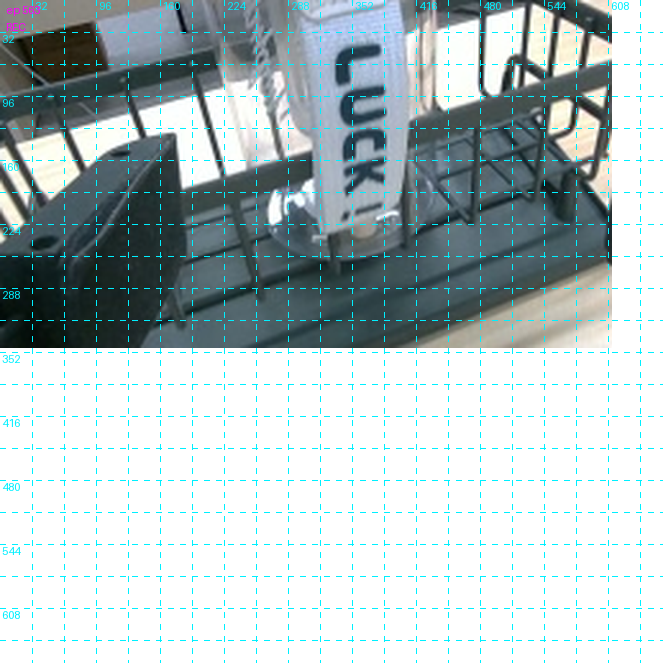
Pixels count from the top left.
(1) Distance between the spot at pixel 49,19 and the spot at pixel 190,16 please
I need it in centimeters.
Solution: 89.2
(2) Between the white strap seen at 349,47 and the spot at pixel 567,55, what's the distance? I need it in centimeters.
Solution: 34.2
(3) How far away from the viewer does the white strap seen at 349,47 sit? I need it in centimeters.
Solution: 12.7
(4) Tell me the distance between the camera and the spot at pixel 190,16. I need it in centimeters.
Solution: 228.5
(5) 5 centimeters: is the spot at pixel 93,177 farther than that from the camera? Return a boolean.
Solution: true
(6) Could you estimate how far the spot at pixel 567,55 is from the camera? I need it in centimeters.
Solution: 40.4
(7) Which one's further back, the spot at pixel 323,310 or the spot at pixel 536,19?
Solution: spot at pixel 536,19
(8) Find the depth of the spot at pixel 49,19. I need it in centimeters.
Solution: 144.9
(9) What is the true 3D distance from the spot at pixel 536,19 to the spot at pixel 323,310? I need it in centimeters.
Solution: 35.4
